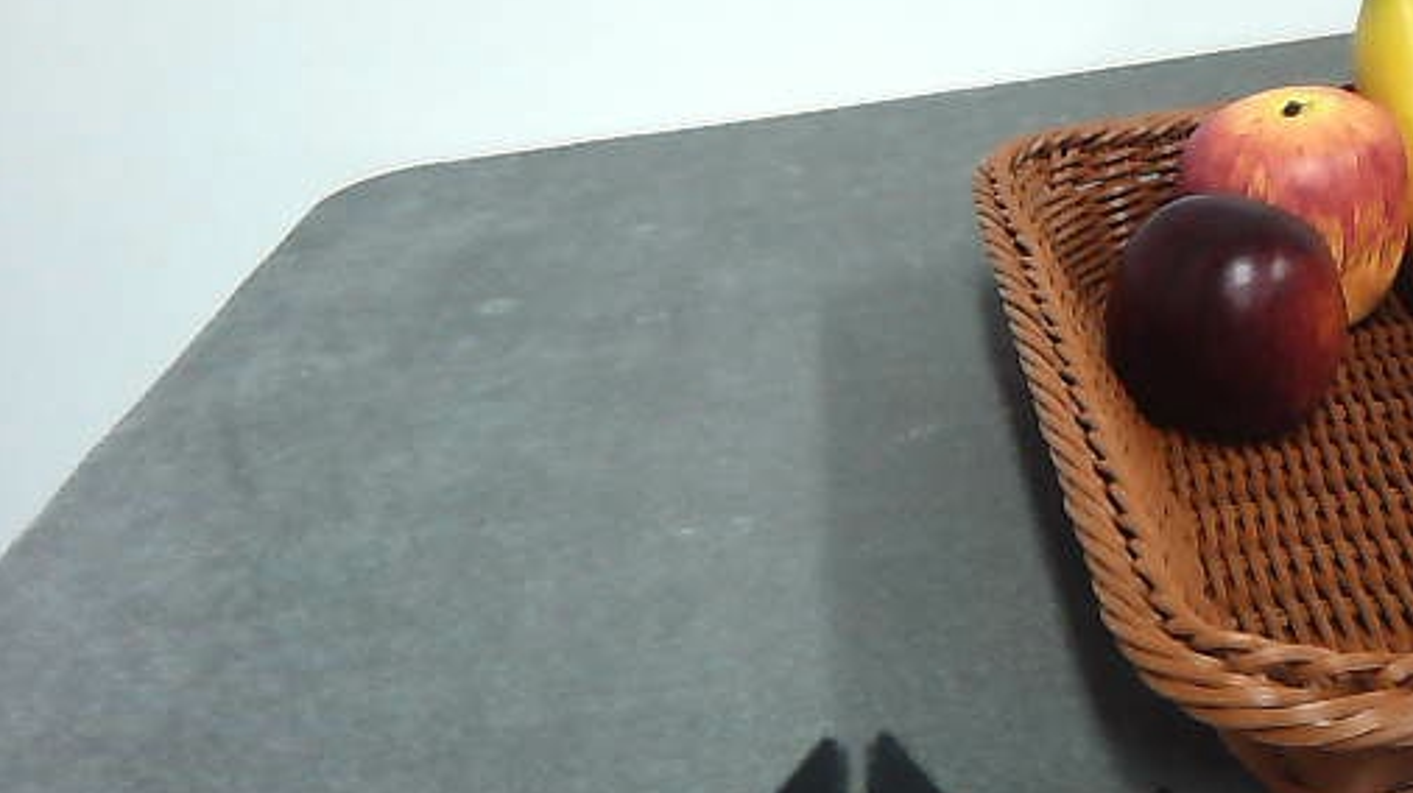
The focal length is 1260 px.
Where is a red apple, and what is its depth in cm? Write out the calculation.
Location: (1313, 149)
Endpoints: (1227, 103), (1403, 244)
Size in pixels = sqrt((1403 - 1227)**2 + (244 - 103)**2) = 226 px
Actual size ~ 6.8 cm
Distance from the camera = focal length * actual size / size in pixels = 1260 * 6.8 / 226 = 37.9 cm
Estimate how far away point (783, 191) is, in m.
0.620
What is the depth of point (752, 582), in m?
0.353
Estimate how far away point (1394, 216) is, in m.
0.377
